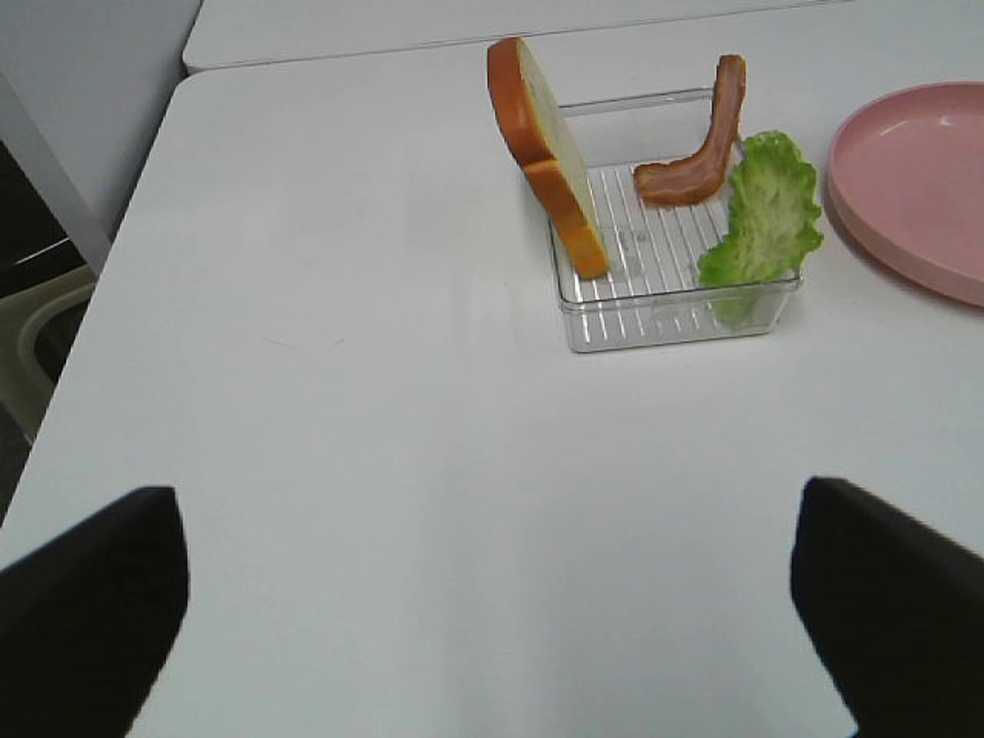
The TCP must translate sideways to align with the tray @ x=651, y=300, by 9.2 cm to the right.
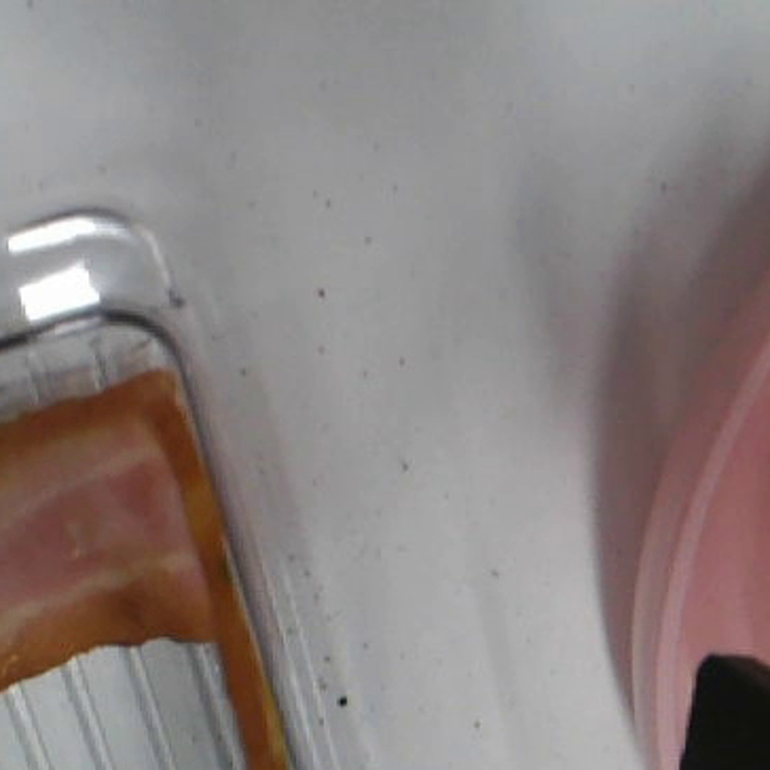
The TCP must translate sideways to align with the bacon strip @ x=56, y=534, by 3.5 cm to the left.
